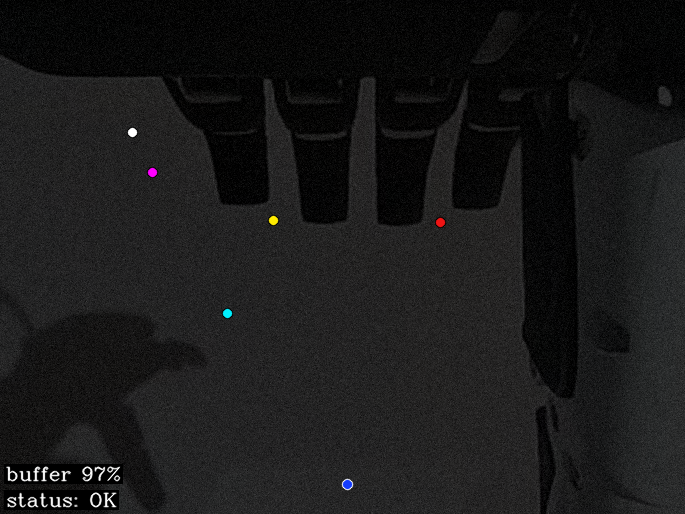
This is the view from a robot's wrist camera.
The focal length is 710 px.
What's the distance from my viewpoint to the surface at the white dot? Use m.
Roughly 0.667 meters.
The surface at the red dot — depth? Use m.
Roughly 0.778 meters.
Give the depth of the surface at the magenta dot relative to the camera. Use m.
Roughly 0.662 meters.
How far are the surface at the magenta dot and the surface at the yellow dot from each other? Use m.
Roughly 0.119 meters.
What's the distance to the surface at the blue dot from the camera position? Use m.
Roughly 0.649 meters.
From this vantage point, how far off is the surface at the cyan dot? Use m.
Roughly 0.652 meters.
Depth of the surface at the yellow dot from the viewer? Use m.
Roughly 0.698 meters.
